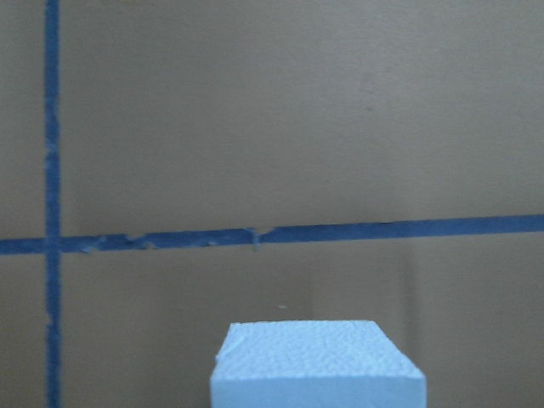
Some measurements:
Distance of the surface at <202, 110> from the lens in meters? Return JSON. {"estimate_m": 0.247}
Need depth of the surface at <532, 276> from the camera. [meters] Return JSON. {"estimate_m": 0.225}
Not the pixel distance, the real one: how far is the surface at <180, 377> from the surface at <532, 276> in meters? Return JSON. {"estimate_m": 0.213}
